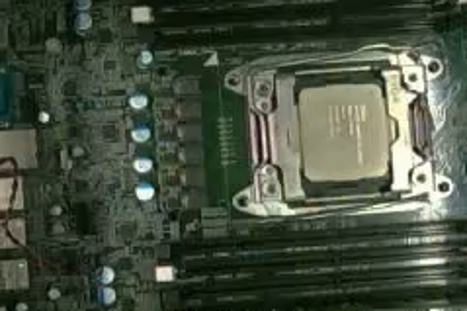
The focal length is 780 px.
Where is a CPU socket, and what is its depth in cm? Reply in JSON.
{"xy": [340, 124], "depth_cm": 35.2}
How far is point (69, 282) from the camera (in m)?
0.35
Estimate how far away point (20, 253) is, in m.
0.34
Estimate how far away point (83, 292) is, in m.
0.35
